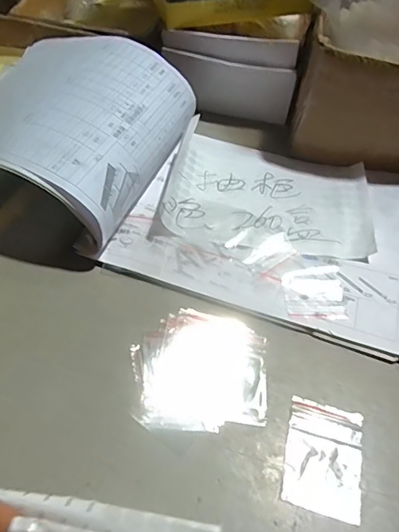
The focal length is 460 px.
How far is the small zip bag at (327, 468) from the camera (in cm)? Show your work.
Edge pixels: (323, 404), (324, 516)
Real span ≈ 7.3 cm
Span in pixels = sqrt((324 - 323)^2 + (516 - 404)^2) = 112 px
Distance from the camera = focal length * real span / span in pixels = 460 * 7.3 / 112 = 30.0 cm
